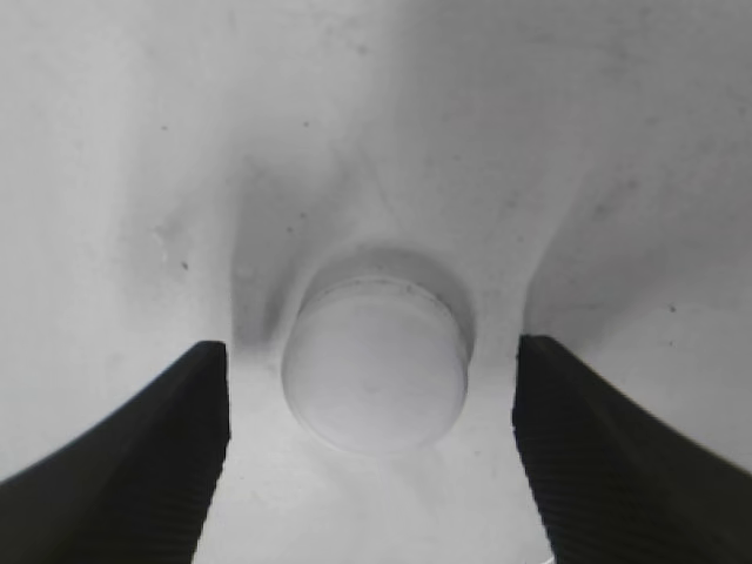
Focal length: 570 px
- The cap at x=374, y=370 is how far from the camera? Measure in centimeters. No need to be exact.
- 12 centimeters.
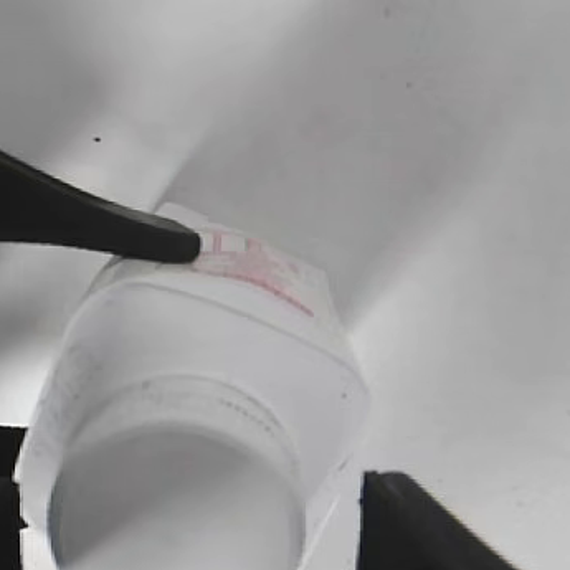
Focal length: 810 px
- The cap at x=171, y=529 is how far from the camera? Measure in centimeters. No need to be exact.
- 12 centimeters.
